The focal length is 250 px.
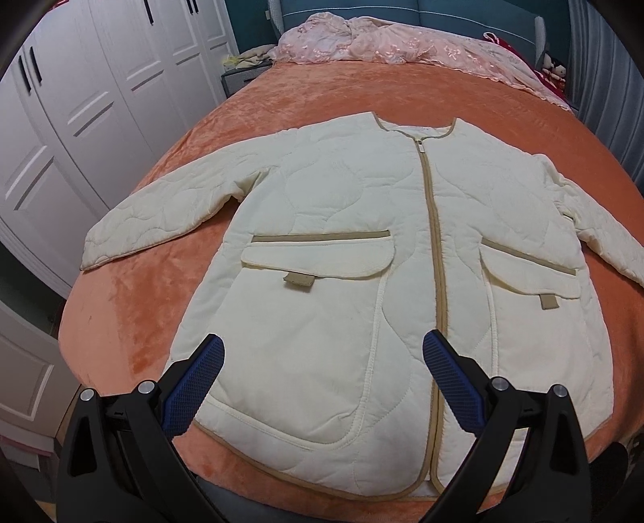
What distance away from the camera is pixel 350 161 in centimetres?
34.1

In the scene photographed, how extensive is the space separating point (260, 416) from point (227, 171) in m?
0.341

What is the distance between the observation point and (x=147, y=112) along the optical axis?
88.0 centimetres

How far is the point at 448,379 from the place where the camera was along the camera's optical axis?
0.080 meters

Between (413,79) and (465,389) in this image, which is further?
(413,79)

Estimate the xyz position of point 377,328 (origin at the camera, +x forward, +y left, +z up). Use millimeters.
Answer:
(199, -46, -56)

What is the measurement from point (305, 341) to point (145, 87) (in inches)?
57.68

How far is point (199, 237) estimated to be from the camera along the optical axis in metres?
0.328

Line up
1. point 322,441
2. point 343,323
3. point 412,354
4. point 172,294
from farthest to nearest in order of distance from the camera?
point 172,294 > point 343,323 > point 412,354 > point 322,441

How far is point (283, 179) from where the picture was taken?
32.7cm

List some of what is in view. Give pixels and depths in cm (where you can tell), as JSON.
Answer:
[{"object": "pink bedspread", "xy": [402, 44]}, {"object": "orange bed", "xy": [133, 322], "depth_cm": 25.3}]

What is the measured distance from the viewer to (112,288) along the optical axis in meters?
0.290

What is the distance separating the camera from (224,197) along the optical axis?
31.4cm

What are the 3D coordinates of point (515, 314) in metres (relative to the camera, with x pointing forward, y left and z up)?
(0.179, -0.185, -0.050)

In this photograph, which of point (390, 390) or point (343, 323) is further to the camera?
point (343, 323)

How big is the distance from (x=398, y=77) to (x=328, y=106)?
1.355 feet

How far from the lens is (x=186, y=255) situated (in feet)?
1.021

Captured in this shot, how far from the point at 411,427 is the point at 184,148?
70.1cm
